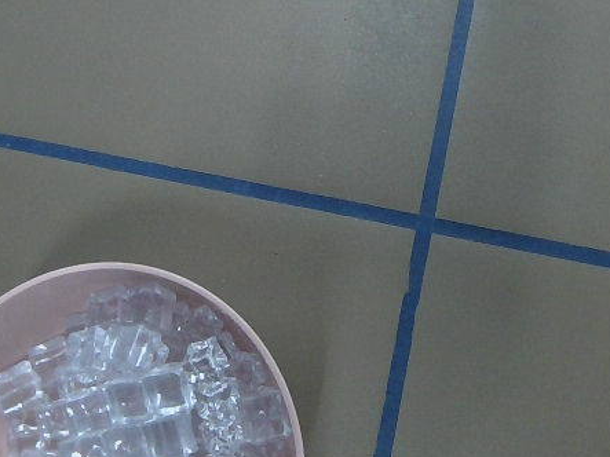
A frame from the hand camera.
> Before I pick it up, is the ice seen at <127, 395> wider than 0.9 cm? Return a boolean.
True
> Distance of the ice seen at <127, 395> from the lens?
Roughly 35.0 cm
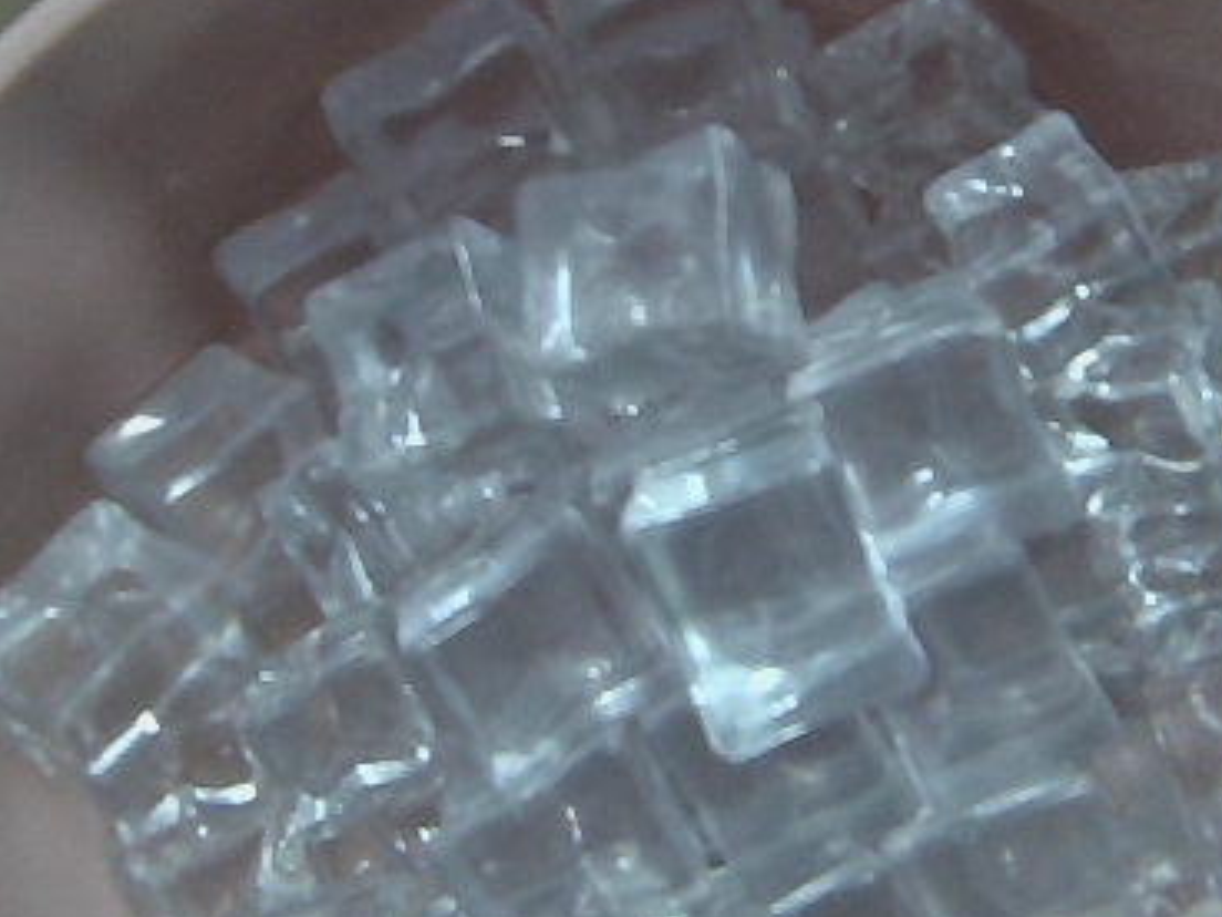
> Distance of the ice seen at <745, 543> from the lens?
Roughly 14.9 cm
